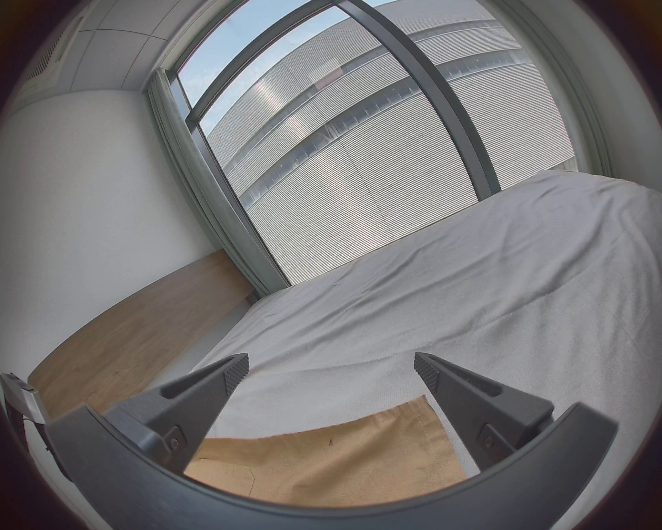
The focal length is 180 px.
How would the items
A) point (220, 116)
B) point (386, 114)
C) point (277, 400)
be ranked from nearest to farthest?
point (277, 400) < point (386, 114) < point (220, 116)

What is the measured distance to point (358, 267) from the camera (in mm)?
792

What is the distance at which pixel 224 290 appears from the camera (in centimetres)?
107.6

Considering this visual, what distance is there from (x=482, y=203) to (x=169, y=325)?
1634 mm

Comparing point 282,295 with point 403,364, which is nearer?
point 403,364

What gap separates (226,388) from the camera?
2.56 inches

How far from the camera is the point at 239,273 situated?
122.5 cm

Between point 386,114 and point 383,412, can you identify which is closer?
point 383,412

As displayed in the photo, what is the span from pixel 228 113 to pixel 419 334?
1.685 metres

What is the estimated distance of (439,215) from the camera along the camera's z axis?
0.885 meters

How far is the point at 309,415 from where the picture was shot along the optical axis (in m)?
0.240

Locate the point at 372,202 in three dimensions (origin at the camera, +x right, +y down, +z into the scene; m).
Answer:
(0.235, -0.354, 0.961)

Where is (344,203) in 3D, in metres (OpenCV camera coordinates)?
(0.081, -0.359, 1.005)

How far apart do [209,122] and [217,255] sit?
1.098 metres

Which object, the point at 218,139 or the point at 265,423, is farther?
the point at 218,139

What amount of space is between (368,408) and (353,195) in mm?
974

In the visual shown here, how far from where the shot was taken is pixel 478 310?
24.4cm

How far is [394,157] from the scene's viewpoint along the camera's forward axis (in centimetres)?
84.1

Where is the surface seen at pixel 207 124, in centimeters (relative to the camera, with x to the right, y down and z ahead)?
(-99.3, -113.8, 103.0)

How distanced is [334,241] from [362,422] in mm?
988

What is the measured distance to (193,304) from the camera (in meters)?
0.865

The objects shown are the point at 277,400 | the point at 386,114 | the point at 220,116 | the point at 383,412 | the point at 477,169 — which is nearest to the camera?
the point at 383,412

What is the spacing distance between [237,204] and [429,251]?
1.255 m
